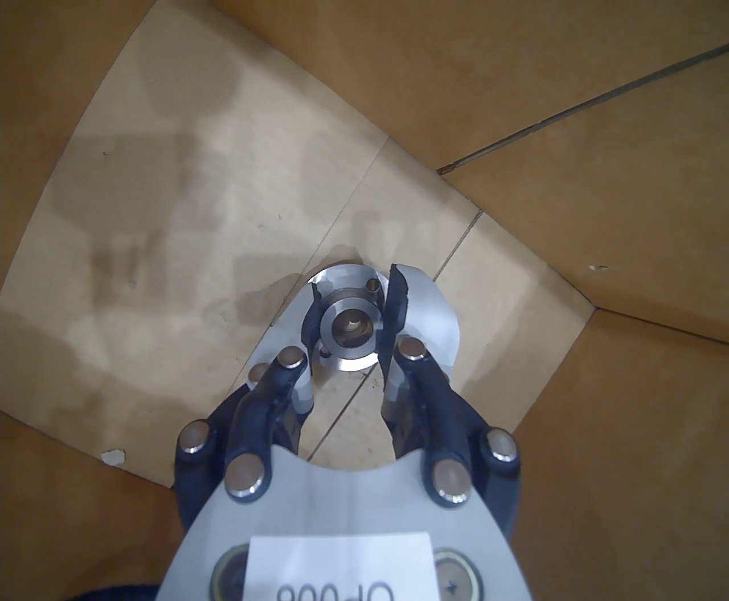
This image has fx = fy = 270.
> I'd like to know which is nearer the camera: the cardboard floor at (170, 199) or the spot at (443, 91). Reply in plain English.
The spot at (443, 91).
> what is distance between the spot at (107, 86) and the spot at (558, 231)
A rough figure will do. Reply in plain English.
Roughly 209mm in a straight line.
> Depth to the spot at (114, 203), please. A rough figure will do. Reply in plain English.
Close to 118mm.
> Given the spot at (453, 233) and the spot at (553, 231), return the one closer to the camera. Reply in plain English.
The spot at (553, 231) is closer.
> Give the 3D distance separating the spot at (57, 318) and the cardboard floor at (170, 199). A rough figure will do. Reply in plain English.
My estimate is 79mm.
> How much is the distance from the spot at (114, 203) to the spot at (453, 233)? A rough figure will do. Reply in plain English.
Around 163mm.
